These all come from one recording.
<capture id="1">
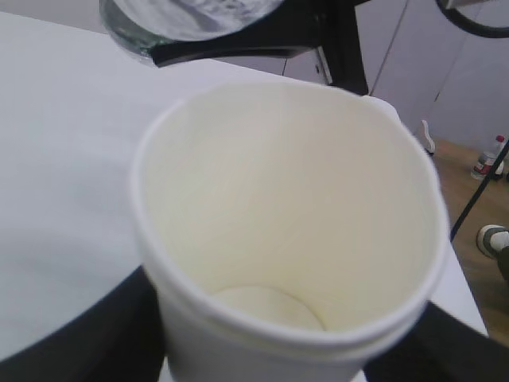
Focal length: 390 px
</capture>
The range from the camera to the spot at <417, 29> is 1.762 m.
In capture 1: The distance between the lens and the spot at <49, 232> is 0.237 m.
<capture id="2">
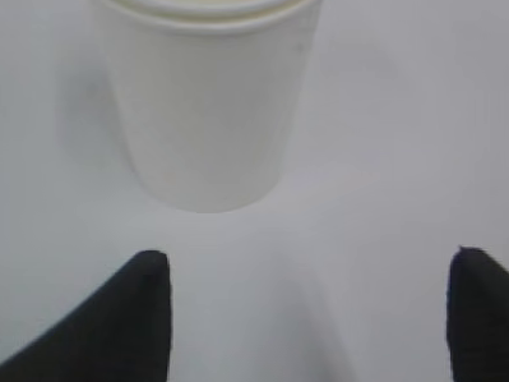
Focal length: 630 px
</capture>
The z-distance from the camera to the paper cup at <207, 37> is 0.134 m.
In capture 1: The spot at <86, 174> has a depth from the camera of 0.288 m.
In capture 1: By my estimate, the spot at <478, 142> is 2.093 m from the camera.
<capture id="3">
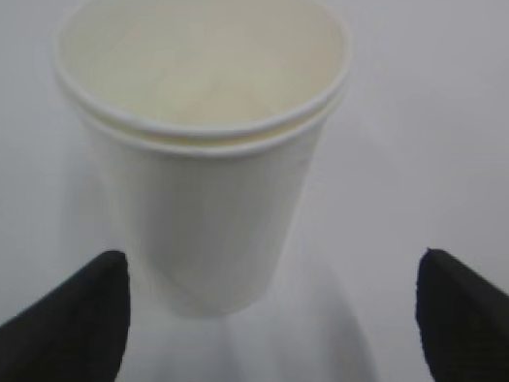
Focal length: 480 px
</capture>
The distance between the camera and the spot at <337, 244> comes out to 0.185 m.
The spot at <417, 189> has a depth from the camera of 0.208 m.
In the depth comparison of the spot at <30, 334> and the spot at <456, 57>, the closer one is the spot at <30, 334>.
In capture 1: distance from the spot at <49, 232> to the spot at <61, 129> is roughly 0.122 m
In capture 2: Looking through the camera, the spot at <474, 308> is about 0.101 m away.
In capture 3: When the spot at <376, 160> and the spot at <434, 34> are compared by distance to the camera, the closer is the spot at <376, 160>.
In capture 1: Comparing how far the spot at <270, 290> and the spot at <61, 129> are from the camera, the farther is the spot at <61, 129>.
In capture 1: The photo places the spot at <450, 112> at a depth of 2.005 m.
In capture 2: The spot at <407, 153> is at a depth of 0.229 m.
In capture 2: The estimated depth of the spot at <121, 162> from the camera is 0.220 m.
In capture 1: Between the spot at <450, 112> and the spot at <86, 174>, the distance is 2.076 m.
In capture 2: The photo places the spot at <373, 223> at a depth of 0.208 m.
